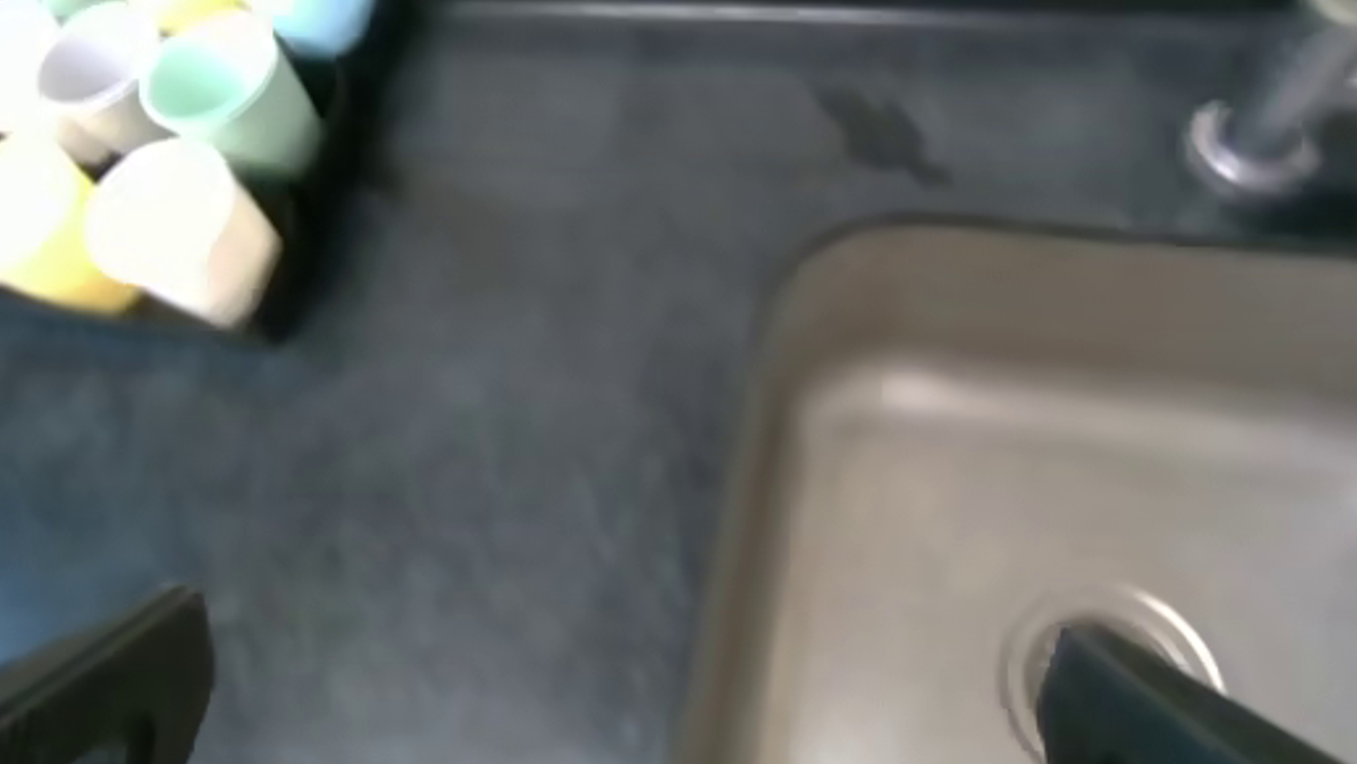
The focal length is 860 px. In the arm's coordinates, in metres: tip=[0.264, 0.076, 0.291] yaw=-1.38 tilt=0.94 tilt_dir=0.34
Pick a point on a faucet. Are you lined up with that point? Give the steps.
Faucet: pixel (1250, 148)
Where the gripper would land if lowered vertically: (763, 720)
Offset right in the image ≈ 0.229 m
Offset up in the image ≈ 0.242 m
Image right, in the arm's axes = (cos(yaw), sin(yaw)) = (cos(-1.38), sin(-1.38)) = (0.190, -0.982)
Image up, in the arm's axes = (-sin(yaw), cos(yaw)) = (0.982, 0.190)
Move = offset right * image right + offset up * image up = 0.229 * (0.190, -0.982) + 0.242 * (0.982, 0.190) = (0.281, -0.179) m
Target = tip + move = (0.264, 0.076) + (0.281, -0.179) = (0.545, -0.103) m
Distance to move = sqrt(0.281^2 + (-0.179)^2) = 0.333 m
Lined up (within 0.02 m)? 0.333 >= 0.02, so no
